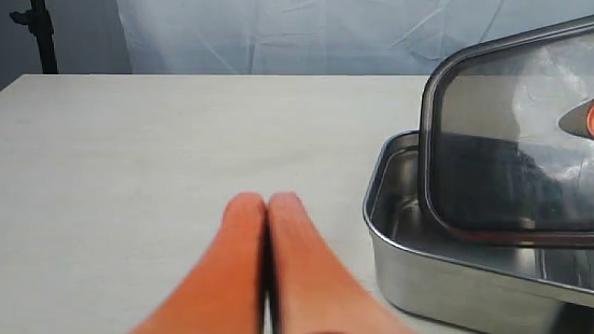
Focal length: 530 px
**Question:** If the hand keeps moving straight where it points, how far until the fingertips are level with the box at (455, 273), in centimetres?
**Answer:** 16.3 centimetres.

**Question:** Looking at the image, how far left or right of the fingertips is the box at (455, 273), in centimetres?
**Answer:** 11.7 centimetres right.

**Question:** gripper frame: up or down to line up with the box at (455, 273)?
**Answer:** Down.

